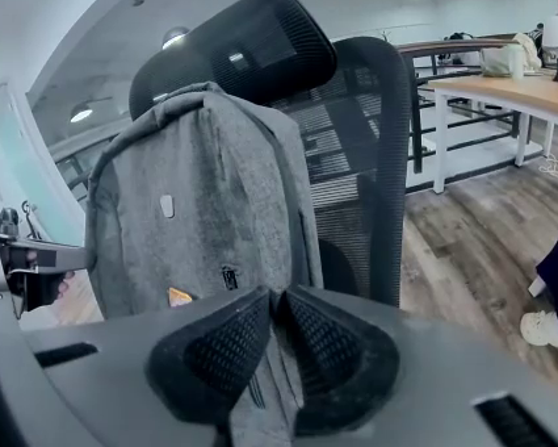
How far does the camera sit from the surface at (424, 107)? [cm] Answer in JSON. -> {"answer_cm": 100}
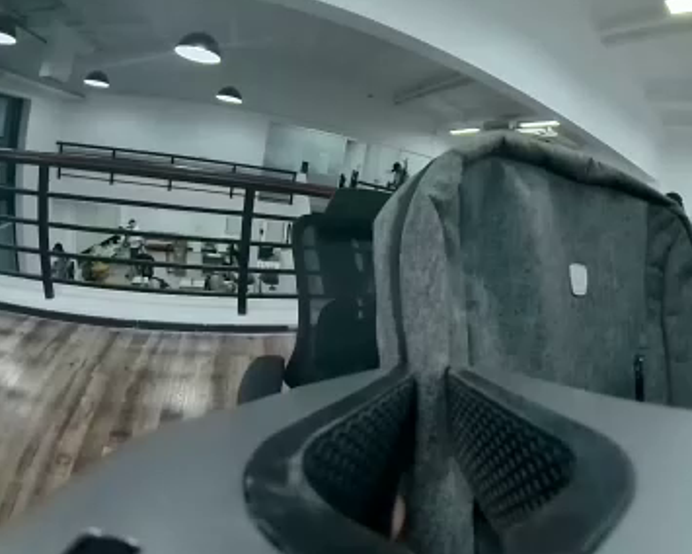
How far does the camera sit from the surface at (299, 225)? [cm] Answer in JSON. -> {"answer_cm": 97}
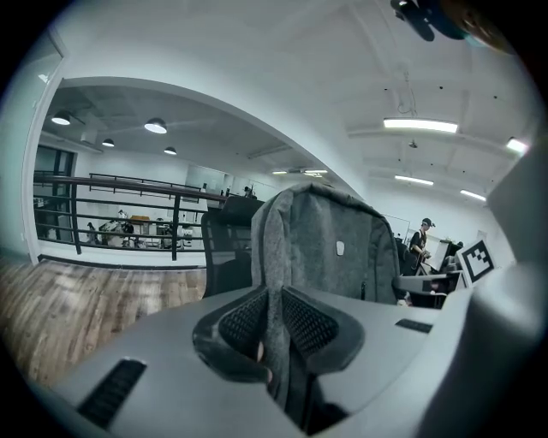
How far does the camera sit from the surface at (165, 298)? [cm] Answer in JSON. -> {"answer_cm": 88}
